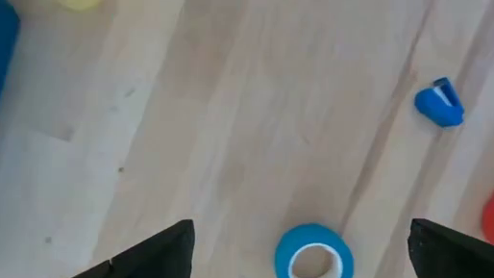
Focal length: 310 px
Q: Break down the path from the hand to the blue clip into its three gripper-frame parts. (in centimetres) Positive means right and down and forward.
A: [+12.2, -2.8, +15.6]
